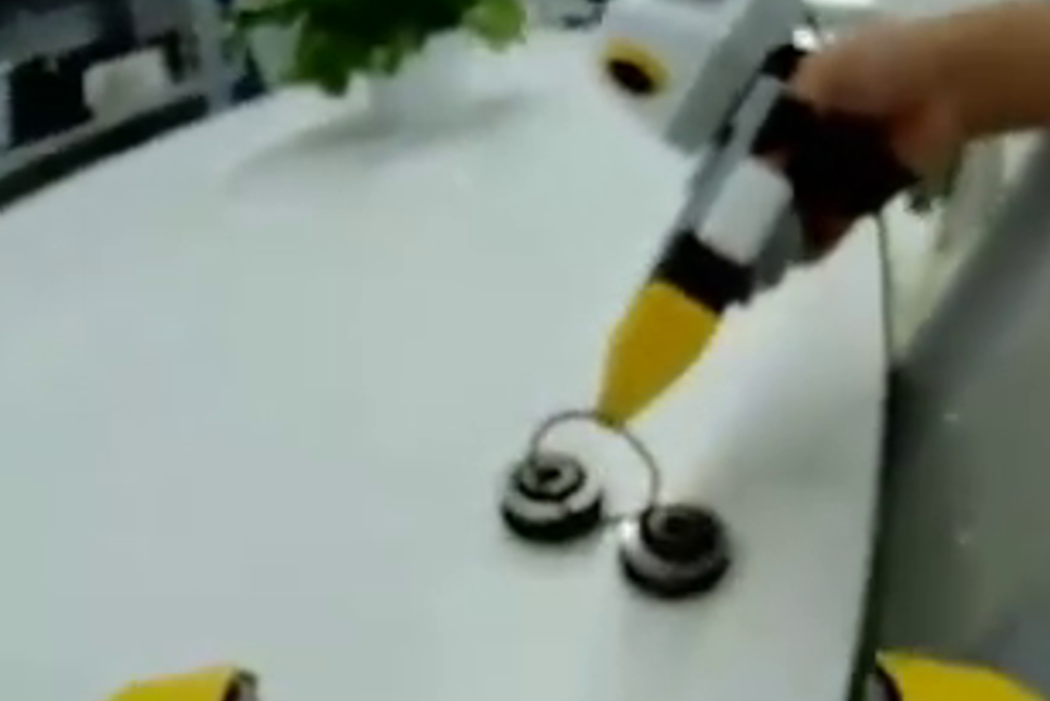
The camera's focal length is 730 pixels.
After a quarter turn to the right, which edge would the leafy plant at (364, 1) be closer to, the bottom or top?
top
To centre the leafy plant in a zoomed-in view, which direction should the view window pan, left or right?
left
